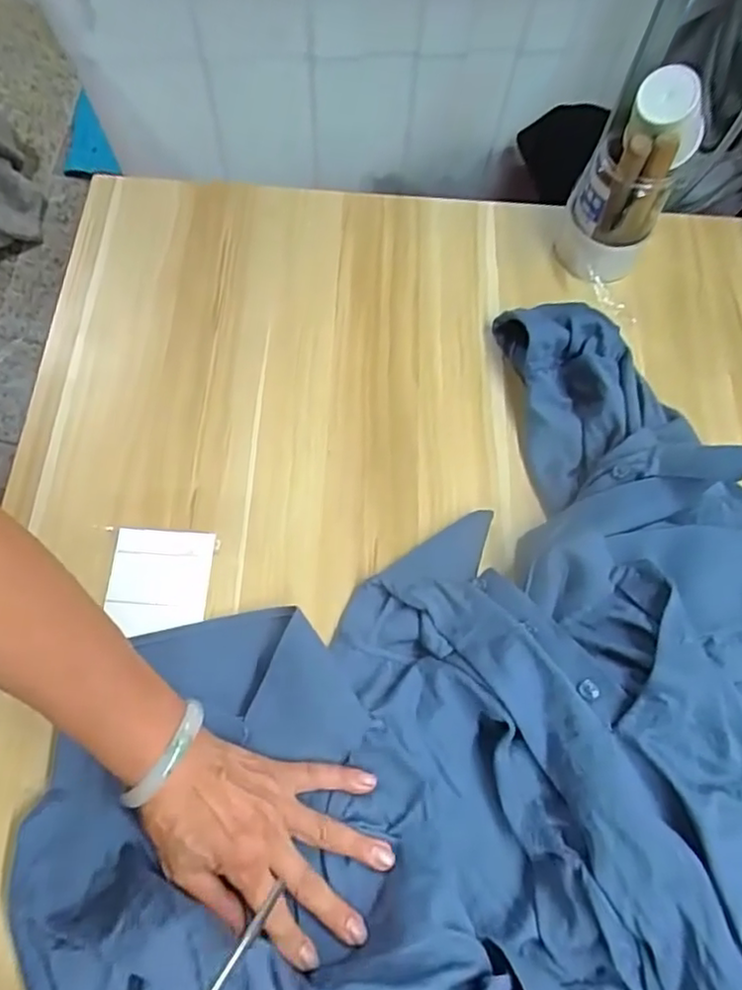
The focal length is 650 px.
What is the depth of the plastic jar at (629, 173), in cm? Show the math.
Edges: (692, 68), (575, 277)
Real span ≈ 22.4 cm
Apparent span = sqrt((692 - 575)^2 + (277 - 68)^2) = 240 px
Distance = focal length * real span / apparent span = 650 * 22.4 / 240 = 60.7 cm
